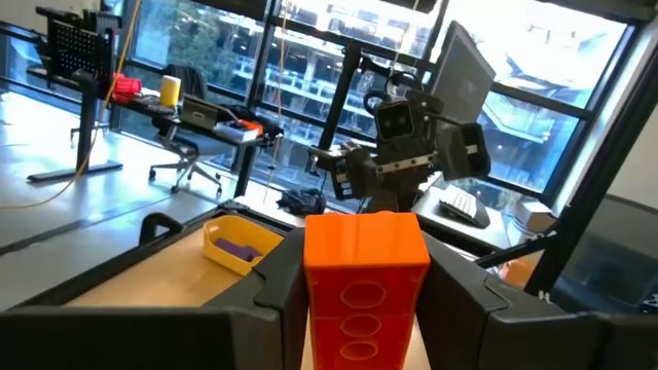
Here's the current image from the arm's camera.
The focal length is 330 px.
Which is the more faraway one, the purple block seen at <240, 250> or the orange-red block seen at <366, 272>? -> purple block
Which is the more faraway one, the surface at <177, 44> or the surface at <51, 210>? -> surface at <177, 44>
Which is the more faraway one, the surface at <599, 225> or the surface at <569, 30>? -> surface at <569, 30>
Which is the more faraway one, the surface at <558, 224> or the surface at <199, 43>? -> surface at <199, 43>
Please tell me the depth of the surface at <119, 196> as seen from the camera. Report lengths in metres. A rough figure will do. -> 2.7
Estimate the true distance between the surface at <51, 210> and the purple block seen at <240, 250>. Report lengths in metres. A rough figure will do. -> 2.4
